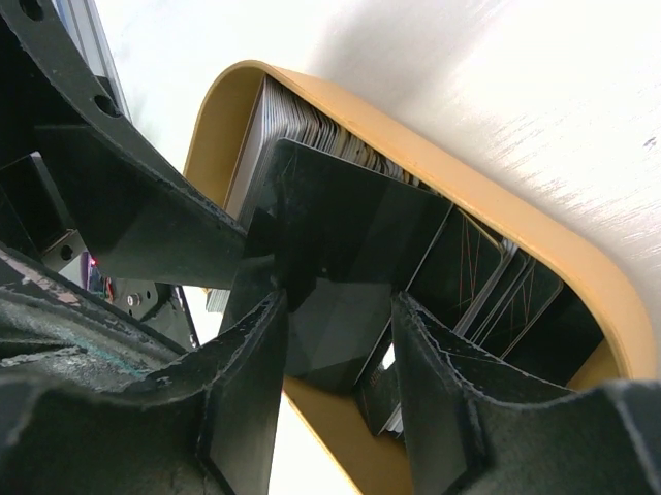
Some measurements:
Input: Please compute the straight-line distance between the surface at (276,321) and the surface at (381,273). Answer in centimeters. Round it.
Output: About 4 cm
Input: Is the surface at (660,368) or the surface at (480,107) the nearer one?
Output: The surface at (660,368)
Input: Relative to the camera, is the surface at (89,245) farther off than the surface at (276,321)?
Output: Yes
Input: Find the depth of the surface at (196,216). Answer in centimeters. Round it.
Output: About 14 cm
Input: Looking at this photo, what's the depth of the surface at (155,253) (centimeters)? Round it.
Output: About 16 cm
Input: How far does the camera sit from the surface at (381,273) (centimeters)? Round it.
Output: About 14 cm
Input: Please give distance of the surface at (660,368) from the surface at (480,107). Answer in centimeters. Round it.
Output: About 10 cm
